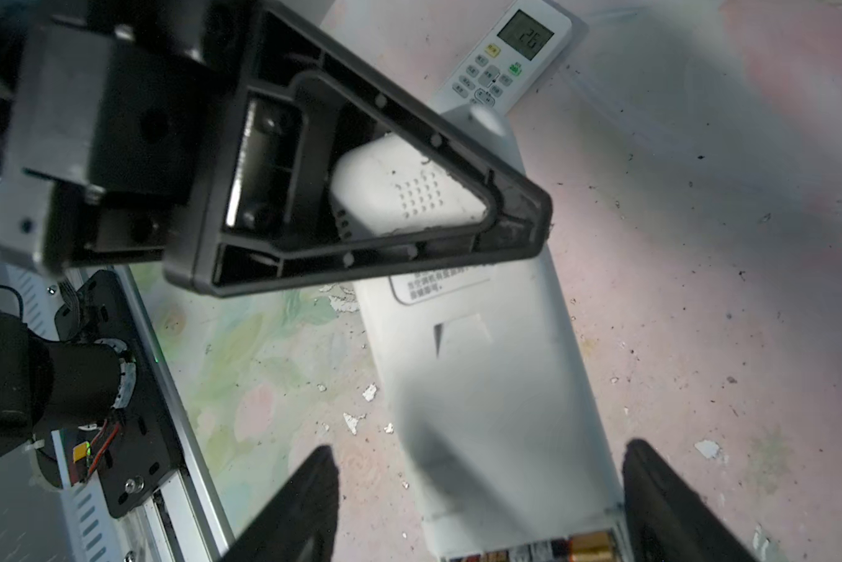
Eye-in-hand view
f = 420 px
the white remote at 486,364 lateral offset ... 0.4 cm right
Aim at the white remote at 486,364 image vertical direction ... Up
